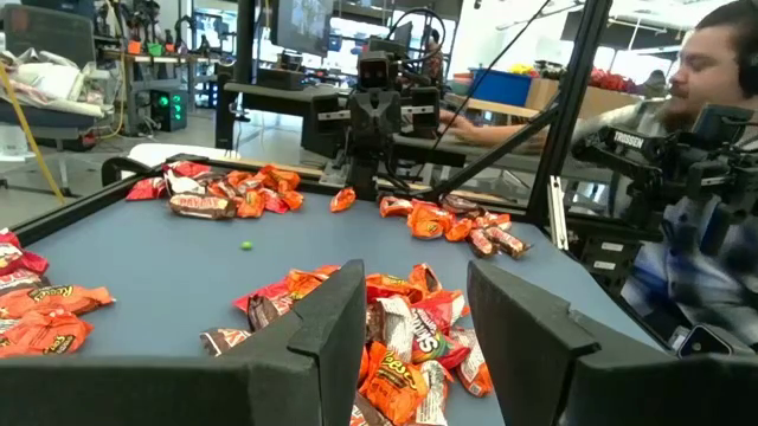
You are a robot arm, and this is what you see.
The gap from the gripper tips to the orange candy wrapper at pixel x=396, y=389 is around 19.7 centimeters.
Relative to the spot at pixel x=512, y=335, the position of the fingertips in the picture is higher.
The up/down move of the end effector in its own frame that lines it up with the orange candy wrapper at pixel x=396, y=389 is 15.6 centimeters down.
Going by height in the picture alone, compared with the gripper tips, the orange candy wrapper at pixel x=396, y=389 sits lower.
